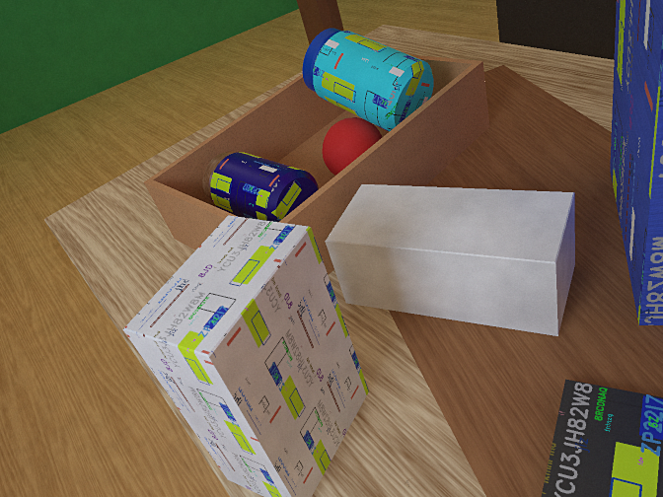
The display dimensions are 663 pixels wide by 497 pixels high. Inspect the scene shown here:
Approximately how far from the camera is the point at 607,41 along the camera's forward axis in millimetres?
983

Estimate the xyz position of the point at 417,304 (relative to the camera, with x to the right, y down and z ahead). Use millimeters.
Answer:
(65, 42, 451)

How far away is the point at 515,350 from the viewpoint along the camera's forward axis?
16.22 inches

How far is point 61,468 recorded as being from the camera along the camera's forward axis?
1389mm

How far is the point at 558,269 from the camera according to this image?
38.4 cm

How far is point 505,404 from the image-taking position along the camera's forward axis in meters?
0.382

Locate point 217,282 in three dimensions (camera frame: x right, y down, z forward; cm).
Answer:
(-6.0, 1.8, 30.6)

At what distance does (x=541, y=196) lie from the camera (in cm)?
42.1

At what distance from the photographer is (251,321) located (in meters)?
0.290

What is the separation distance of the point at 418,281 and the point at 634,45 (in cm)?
20.1

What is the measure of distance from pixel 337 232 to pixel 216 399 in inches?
7.37

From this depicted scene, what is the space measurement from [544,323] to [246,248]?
0.216 m

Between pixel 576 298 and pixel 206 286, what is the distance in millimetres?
274

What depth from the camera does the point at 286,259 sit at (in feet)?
1.012

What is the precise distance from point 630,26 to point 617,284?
175mm

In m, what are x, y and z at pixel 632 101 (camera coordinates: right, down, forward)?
(0.191, -0.094, 0.385)

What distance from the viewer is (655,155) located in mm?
320
